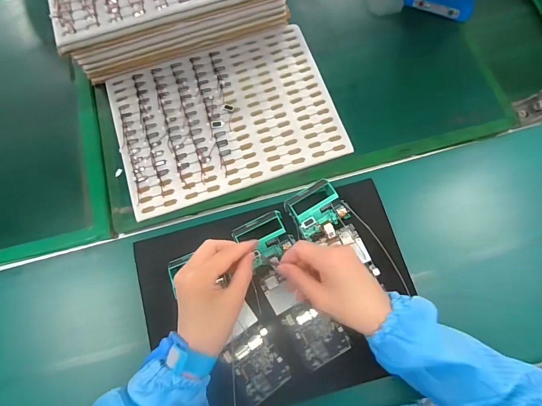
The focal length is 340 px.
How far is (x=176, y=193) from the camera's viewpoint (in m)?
0.479

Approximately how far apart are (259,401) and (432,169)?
0.509 metres

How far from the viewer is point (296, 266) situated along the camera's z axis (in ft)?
1.259

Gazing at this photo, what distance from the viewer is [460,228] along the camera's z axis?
646 mm

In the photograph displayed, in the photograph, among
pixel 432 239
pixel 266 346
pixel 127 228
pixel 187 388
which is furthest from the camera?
pixel 432 239

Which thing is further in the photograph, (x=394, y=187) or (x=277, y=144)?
(x=394, y=187)

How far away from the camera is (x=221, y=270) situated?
1.178 ft

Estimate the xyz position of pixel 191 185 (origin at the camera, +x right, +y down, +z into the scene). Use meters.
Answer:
(-0.112, -0.024, 0.481)

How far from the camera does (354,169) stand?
502 millimetres

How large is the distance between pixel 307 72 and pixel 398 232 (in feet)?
1.229

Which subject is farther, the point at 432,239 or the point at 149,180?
the point at 432,239

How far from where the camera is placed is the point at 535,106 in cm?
50.1

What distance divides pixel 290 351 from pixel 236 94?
368 millimetres

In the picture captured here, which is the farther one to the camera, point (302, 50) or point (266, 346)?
point (302, 50)

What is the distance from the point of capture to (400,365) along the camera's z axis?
34.1cm

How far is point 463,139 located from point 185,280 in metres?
0.440

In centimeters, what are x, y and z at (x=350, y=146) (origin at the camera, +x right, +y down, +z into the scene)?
(11.4, -8.2, 49.3)

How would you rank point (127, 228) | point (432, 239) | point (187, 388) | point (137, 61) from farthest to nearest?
point (432, 239) > point (137, 61) > point (127, 228) > point (187, 388)

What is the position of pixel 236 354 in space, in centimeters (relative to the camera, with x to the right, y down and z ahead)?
(-4.2, 18.8, 42.5)

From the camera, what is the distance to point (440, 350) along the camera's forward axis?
1.063 feet

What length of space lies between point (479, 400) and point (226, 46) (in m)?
0.561

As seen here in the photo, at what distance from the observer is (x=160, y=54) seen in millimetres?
527

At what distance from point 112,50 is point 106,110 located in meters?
0.089
